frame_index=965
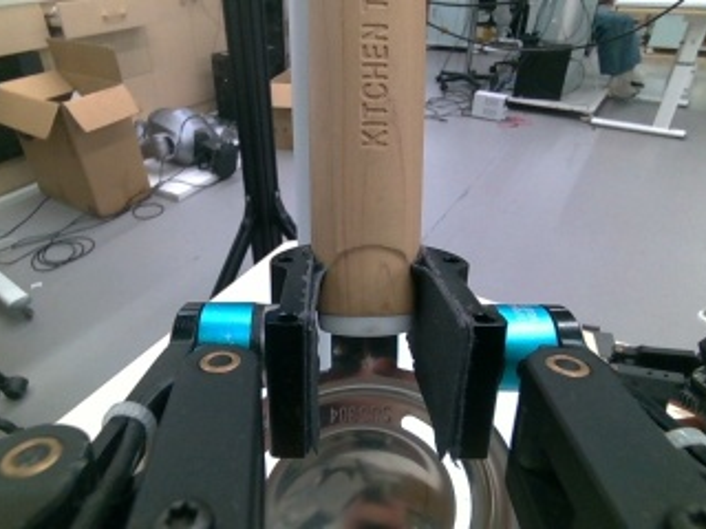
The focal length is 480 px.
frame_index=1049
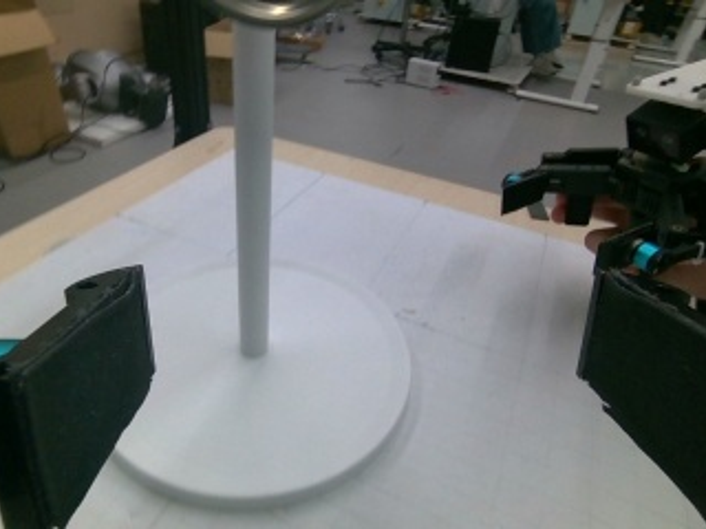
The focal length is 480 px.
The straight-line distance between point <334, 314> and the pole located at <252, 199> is 0.13 m.
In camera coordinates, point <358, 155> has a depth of 2.21 m.
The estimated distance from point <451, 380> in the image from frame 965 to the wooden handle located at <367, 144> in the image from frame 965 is 0.05 m.
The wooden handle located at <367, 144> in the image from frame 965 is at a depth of 0.10 m.
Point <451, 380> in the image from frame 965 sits 0.08 m from the camera.
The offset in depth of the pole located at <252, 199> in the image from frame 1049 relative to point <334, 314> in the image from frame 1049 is -0.11 m.
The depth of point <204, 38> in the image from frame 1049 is 1.23 m.
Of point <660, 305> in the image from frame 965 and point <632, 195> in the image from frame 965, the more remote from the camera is point <632, 195> in the image from frame 965.
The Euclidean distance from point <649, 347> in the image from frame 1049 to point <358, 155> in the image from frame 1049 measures 2.19 m.
